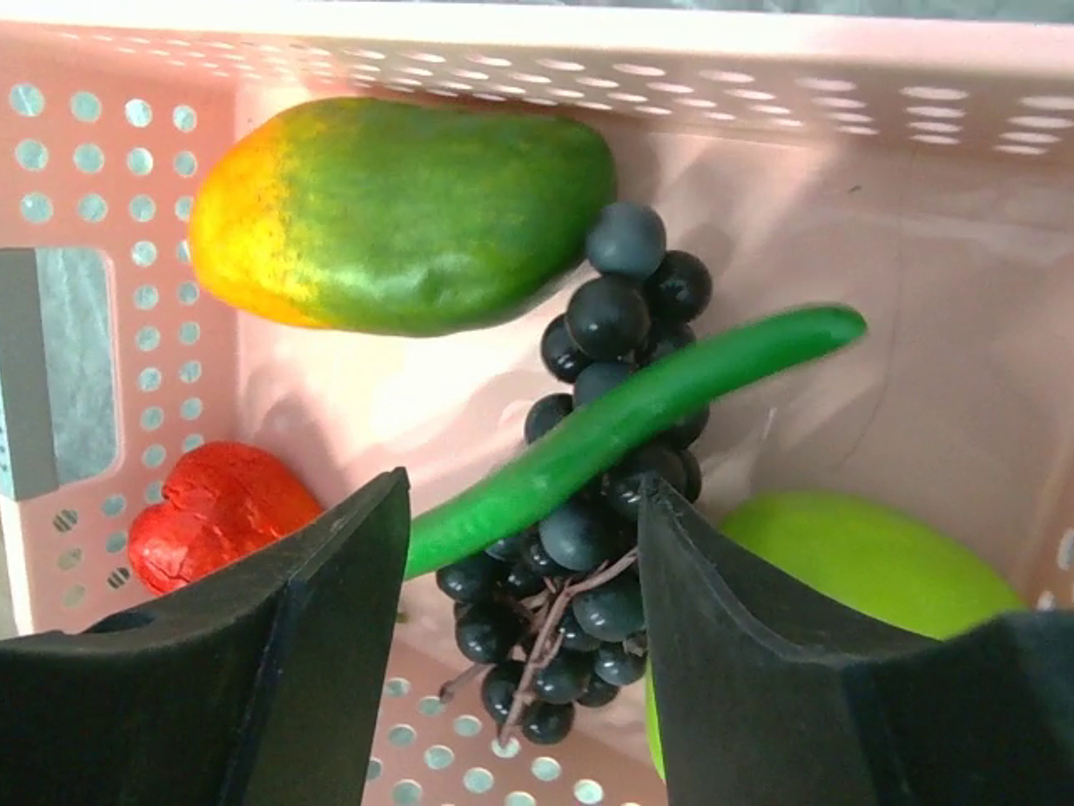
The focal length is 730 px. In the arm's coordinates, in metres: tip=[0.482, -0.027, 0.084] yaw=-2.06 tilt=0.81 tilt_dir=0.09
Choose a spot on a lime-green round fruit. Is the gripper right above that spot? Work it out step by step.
Lime-green round fruit: at (848, 546)
Going straight down, the gripper lands at: (538, 481)
Gap right in the image ≈ 0.059 m
Gap up in the image ≈ -0.015 m
Image right, in the arm's axes = (cos(yaw), sin(yaw)) = (cos(-2.06), sin(-2.06)) = (-0.470, -0.883)
Image up, in the arm's axes = (-sin(yaw), cos(yaw)) = (0.883, -0.470)
Move = gap right * image right + gap up * image up = 0.059 * (-0.470, -0.883) + (-0.015) * (0.883, -0.470) = (-0.041, -0.045) m
New position = tip + move = (0.482, -0.027) + (-0.041, -0.045) = (0.441, -0.072) m
Length of the move = sqrt((-0.041)^2 + (-0.045)^2) = 0.061 m
Lined up (within 0.02 m)? 0.061 >= 0.02, so no
